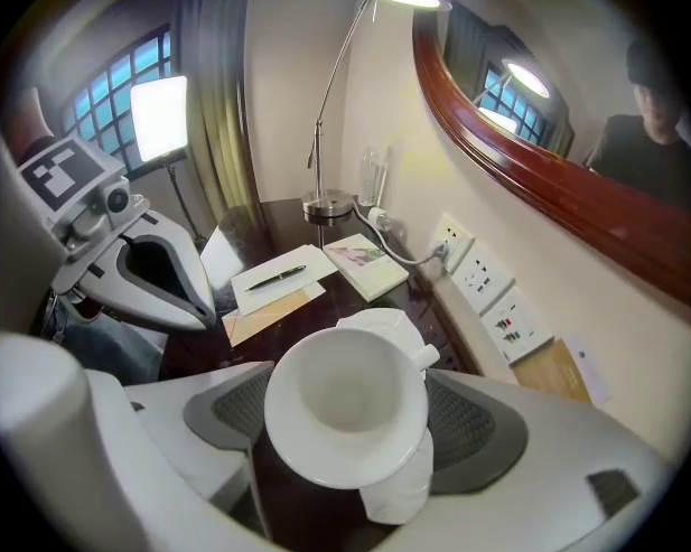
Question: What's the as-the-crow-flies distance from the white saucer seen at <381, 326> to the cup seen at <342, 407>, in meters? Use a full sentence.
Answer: The cup seen at <342, 407> lies at a distance from the white saucer seen at <381, 326> of about 0.184 meters.

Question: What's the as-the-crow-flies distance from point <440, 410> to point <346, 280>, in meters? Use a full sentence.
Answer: Point <346, 280> lies at a distance from point <440, 410> of about 0.288 meters.

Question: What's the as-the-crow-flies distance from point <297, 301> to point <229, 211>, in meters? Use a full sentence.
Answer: Point <229, 211> lies at a distance from point <297, 301> of about 0.526 meters.

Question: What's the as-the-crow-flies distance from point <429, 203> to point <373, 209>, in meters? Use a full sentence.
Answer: Point <373, 209> lies at a distance from point <429, 203> of about 0.177 meters.

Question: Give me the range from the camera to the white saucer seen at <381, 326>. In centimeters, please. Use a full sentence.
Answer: The distance from the camera to the white saucer seen at <381, 326> is 26.9 centimeters.

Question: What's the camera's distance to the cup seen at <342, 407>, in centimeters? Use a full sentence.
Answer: The depth of the cup seen at <342, 407> is 9.6 centimeters.

